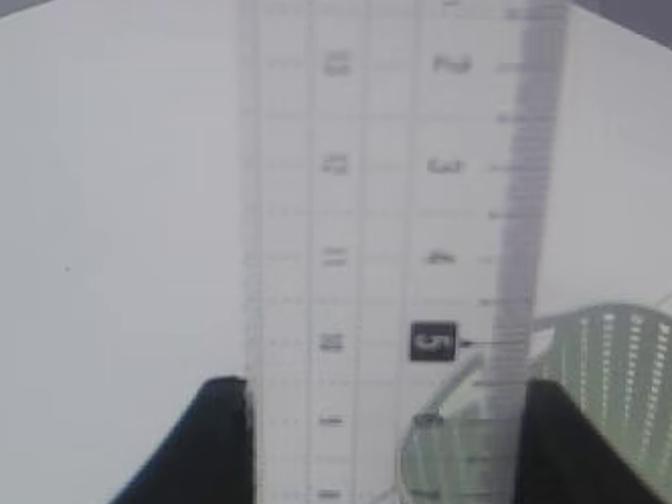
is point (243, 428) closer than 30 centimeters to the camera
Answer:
yes
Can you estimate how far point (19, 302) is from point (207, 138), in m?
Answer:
0.19 meters
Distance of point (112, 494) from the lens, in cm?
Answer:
50 centimeters
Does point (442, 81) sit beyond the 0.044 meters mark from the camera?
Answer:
yes
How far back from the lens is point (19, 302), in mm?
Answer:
609 millimeters
